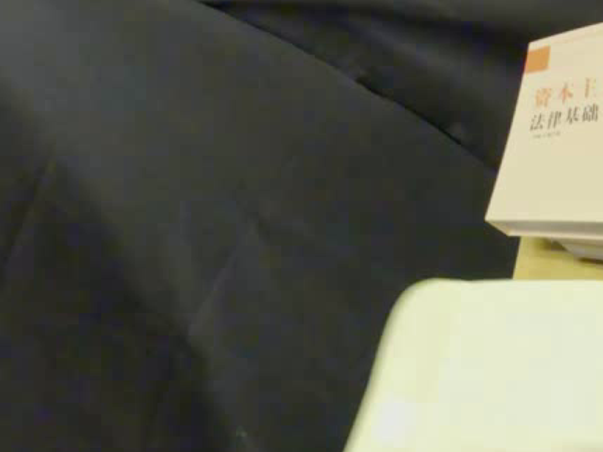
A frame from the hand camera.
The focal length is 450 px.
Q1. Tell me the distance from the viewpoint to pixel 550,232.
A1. 37.2 cm

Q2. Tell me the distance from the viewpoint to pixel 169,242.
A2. 69.1 cm

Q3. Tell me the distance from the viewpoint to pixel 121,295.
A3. 67.1 cm

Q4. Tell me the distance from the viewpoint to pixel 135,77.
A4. 65.9 cm

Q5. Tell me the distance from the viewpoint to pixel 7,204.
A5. 60.2 cm

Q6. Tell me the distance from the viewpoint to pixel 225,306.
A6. 72.4 cm

